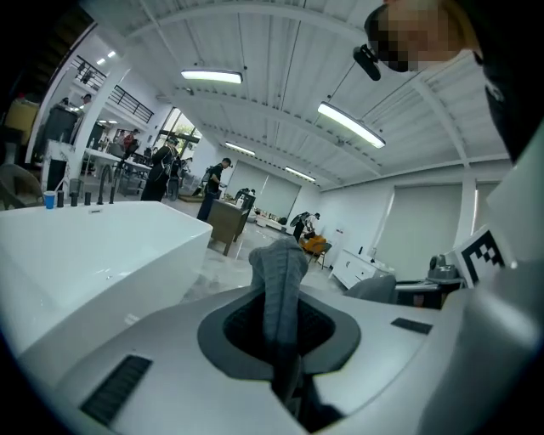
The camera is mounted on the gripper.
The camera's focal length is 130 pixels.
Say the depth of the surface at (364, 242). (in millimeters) Around 2588 millimeters
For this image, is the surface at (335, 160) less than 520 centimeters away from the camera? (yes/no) Yes
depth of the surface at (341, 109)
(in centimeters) Around 155.6 centimeters
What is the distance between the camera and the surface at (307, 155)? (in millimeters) Around 3657 millimeters
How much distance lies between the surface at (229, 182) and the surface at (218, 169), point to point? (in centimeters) Around 211.8 centimeters
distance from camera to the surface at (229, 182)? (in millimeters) Around 4723 millimeters
